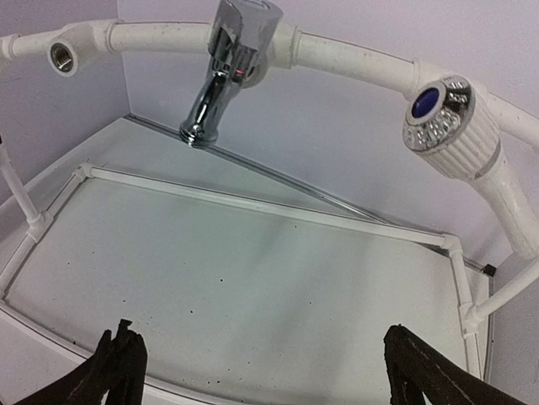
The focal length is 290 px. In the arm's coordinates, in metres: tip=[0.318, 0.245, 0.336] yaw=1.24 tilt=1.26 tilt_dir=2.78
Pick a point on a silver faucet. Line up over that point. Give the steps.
Silver faucet: at (232, 23)
Going straight down, the gripper lands: below the image
Offset right in the image ≈ -0.022 m
Offset up in the image ≈ 0.109 m
Image right, in the arm's axes = (cos(yaw), sin(yaw)) = (cos(1.24), sin(1.24)) = (0.325, 0.946)
Image up, in the arm's axes = (-sin(yaw), cos(yaw)) = (-0.946, 0.325)
Move = offset right * image right + offset up * image up = -0.022 * (0.325, 0.946) + 0.109 * (-0.946, 0.325) = (-0.110, 0.015) m
New position = tip + move = (0.318, 0.245) + (-0.110, 0.015) = (0.208, 0.260) m
Length of the move = sqrt((-0.110)^2 + 0.015^2) = 0.111 m
Lined up to begin with (within 0.02 m)? 0.111 >= 0.02, so no
